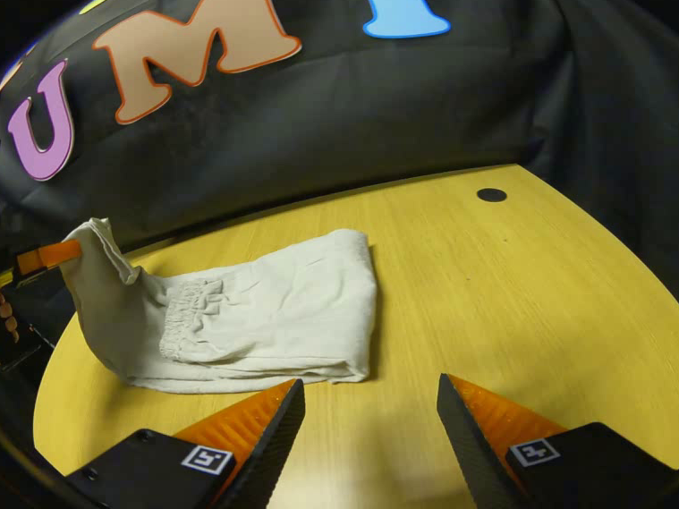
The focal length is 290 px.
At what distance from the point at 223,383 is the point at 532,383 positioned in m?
0.302

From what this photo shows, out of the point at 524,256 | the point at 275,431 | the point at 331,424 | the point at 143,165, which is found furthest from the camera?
the point at 143,165

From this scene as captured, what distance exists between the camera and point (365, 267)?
12.78 inches

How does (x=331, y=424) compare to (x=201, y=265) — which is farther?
(x=201, y=265)

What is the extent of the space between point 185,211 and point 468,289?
573 millimetres

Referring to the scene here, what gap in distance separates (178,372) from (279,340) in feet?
0.505

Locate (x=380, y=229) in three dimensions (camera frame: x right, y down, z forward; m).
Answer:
(0.063, -0.044, 0.432)

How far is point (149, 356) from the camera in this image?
296 millimetres

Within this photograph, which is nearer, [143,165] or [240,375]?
[240,375]

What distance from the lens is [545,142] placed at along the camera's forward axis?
1.525 ft

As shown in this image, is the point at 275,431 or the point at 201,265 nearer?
the point at 275,431

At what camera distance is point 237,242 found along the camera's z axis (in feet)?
1.715

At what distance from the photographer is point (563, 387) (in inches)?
6.52

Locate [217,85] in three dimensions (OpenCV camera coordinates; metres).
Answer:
(-0.225, -0.342, 0.394)

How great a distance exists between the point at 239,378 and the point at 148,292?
241 mm

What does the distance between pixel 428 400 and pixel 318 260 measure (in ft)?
0.712

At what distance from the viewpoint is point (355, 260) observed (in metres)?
0.332

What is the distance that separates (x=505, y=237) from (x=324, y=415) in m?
0.331

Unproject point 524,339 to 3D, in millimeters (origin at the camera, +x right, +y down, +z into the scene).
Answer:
(175, 91, 220)

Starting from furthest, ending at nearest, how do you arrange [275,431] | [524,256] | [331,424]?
[524,256] → [331,424] → [275,431]

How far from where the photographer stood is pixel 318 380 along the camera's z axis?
0.244 m

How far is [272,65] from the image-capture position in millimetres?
392

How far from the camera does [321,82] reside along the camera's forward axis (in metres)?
0.419
